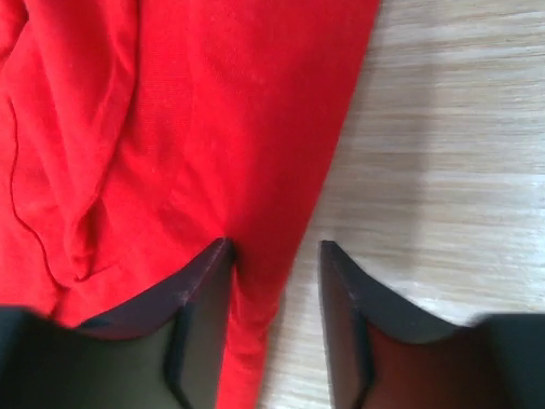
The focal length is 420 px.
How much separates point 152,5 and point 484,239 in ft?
0.460

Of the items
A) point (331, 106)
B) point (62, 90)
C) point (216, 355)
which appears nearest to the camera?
point (216, 355)

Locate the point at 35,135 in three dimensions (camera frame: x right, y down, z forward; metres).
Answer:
(-0.104, -0.030, 0.185)

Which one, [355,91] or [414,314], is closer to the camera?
[414,314]

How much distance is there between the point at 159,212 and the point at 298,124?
71mm

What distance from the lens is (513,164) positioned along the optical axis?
123 millimetres

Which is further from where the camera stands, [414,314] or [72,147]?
[72,147]

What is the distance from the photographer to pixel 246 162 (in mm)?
152

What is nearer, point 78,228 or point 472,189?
point 472,189

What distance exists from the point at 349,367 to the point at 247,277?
0.084 metres

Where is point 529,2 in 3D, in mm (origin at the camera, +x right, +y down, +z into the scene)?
(68, -54, 109)

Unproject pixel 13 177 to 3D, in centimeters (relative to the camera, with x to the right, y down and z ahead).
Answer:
(-12.6, -1.3, 20.7)

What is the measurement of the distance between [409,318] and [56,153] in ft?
0.541

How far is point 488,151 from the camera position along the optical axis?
0.409ft

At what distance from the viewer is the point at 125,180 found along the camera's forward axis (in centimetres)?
17.6

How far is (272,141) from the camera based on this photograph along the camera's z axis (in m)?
0.147

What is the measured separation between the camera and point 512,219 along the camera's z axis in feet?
0.420

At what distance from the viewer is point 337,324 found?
10.3 cm

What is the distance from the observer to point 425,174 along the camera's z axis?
13.4 cm

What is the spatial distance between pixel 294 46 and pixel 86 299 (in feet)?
0.499

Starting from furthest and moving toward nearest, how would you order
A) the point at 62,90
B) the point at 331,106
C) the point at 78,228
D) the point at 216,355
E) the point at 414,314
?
the point at 78,228
the point at 62,90
the point at 331,106
the point at 216,355
the point at 414,314

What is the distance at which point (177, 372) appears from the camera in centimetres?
7.4

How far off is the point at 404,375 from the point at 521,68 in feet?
0.331
